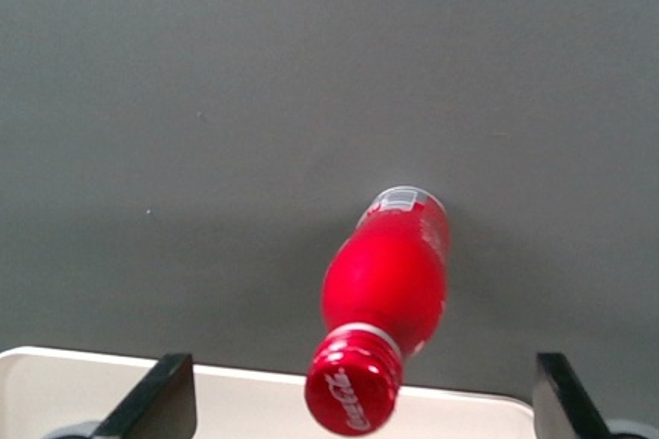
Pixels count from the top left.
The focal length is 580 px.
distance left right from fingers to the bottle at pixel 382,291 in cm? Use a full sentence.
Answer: The off-center distance of the bottle at pixel 382,291 from the gripper centerline is 0.5 centimetres to the right.
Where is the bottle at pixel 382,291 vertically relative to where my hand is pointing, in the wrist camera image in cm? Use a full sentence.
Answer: To line the gripper up with the bottle at pixel 382,291 in its own frame, it must move 0.1 centimetres up.
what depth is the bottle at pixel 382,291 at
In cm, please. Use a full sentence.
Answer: The estimated depth of the bottle at pixel 382,291 from the camera is 20.9 centimetres.
